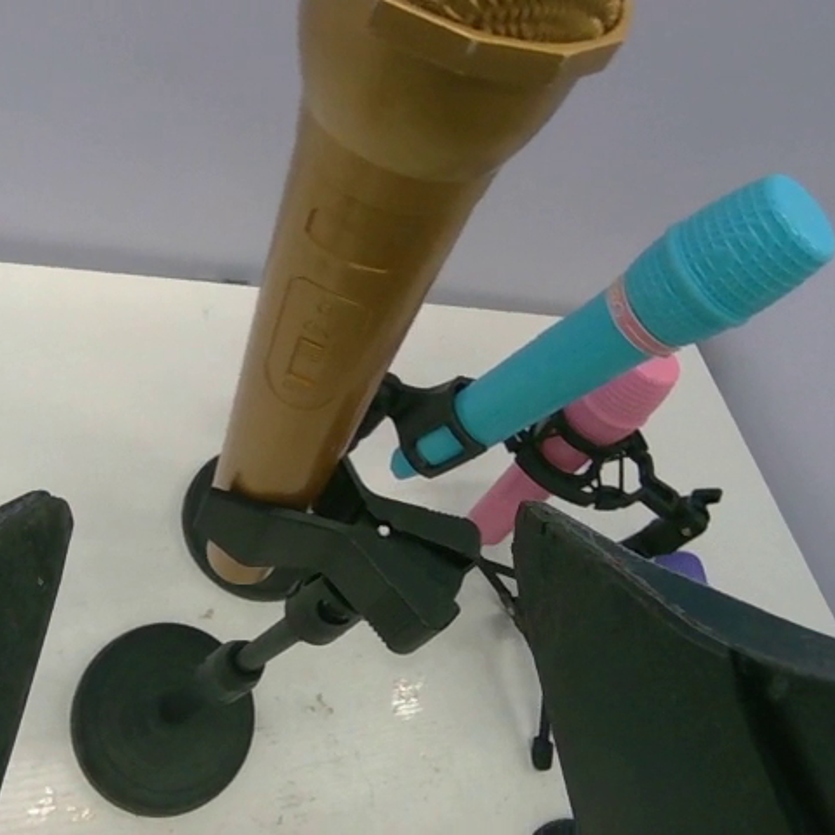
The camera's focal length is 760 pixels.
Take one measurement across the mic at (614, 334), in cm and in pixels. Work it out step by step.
True size ≈ 16.9 cm
Edges: (466, 431), (816, 204)
Apparent size = √((816 - 466)² + (431 - 204)²) = 417 px
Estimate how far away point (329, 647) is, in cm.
52.3
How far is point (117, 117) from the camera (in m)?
0.491
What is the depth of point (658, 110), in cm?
57.9
